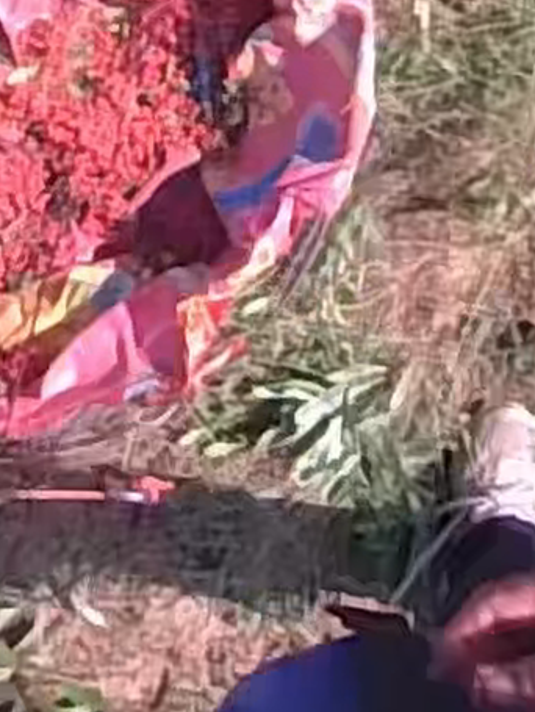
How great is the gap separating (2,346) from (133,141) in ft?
0.90

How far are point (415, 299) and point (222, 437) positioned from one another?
256 mm

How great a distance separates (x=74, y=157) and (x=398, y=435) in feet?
1.52

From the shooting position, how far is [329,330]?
1.32 m

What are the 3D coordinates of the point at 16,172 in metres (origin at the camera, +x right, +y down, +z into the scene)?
(-0.278, -0.202, 1.336)

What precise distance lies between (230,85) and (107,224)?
209 mm

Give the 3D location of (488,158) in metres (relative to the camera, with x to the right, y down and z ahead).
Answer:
(0.228, -0.204, 1.272)

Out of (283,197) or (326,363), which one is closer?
(283,197)

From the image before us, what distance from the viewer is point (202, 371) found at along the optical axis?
1197mm

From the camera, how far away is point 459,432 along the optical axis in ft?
4.45

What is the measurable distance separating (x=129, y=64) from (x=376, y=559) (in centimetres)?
60.9

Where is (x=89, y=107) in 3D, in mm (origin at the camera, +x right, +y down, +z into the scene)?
(-199, -279, 1352)

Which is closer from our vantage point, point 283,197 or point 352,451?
point 283,197

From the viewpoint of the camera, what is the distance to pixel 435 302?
53.44 inches

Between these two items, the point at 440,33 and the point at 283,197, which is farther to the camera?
the point at 440,33

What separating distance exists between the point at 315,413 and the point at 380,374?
8.7 centimetres

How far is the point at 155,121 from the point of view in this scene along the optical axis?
1.35 meters

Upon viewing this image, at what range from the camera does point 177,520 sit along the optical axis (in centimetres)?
128.8

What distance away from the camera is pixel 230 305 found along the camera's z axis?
4.011 feet

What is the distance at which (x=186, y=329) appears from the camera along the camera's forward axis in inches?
46.75

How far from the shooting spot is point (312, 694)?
56.2 cm
